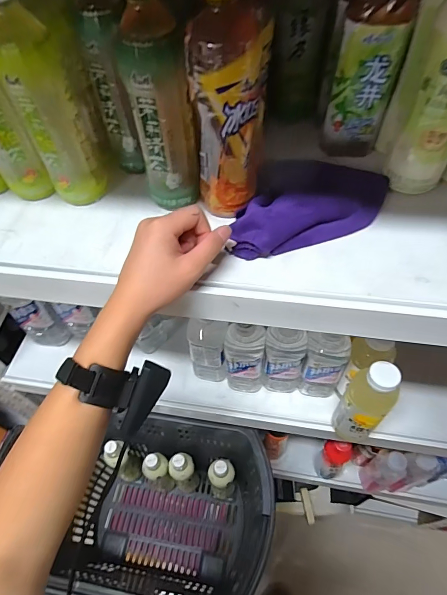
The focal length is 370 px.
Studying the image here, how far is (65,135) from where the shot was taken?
40.2 centimetres

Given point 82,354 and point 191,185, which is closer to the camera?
point 82,354

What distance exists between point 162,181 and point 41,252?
166 mm

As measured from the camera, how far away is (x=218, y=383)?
2.292 feet

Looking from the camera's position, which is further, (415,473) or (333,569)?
(333,569)

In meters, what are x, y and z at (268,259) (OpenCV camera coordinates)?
(0.048, -0.041, 0.404)

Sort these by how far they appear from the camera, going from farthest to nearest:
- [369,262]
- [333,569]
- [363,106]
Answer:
1. [333,569]
2. [363,106]
3. [369,262]

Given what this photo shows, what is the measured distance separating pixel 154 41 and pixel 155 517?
1.06m

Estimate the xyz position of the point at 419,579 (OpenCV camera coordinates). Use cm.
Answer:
(64.2, 92.6, 117.5)

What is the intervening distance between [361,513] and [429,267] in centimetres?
122.5

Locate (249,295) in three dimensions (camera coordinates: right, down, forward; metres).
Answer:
(0.027, -0.001, 0.384)

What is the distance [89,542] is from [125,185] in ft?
3.02

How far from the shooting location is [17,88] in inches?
14.14

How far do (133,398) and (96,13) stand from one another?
14.57 inches

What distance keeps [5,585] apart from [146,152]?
15.83 inches

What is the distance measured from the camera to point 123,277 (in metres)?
0.35

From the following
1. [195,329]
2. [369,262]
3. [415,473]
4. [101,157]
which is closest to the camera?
[369,262]

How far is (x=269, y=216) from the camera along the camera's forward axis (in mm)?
388

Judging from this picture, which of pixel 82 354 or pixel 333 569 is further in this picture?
pixel 333 569

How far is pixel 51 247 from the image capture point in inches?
17.21

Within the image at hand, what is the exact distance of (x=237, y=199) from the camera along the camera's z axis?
1.379 feet

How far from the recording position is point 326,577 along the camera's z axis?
124.0 cm

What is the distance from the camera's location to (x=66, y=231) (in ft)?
1.47
